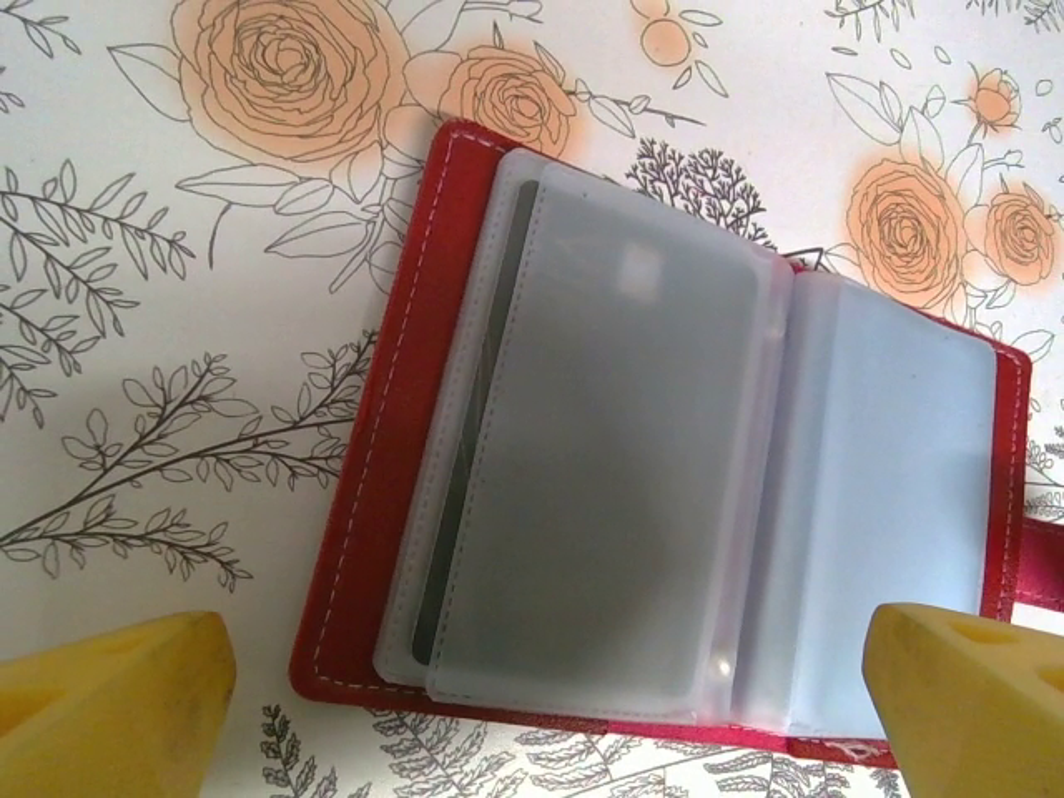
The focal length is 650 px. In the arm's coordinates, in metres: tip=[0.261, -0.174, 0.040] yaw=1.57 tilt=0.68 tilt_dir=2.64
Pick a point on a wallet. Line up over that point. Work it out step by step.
Wallet: at (665, 466)
Spot straight below the gripper: (509, 613)
Error right in the picture ≈ 0.031 m
Error up in the picture ≈ 0.025 m
Picture right, in the arm's axes = (cos(yaw), sin(yaw)) = (cos(1.57), sin(1.57)) = (0.001, 1.000)
Picture up, in the arm's axes = (-sin(yaw), cos(yaw)) = (-1.000, 0.001)
Move = error right × picture right + error up × picture up = 0.031 × (0.001, 1.000) + 0.025 × (-1.000, 0.001) = (-0.025, 0.031) m
Target = tip + move = (0.261, -0.174) + (-0.025, 0.031) = (0.236, -0.143) m
Distance to move = √((-0.025)² + 0.031²) = 0.040 m
Lined up already (within 0.02 m)? 0.040 ≥ 0.02, so no
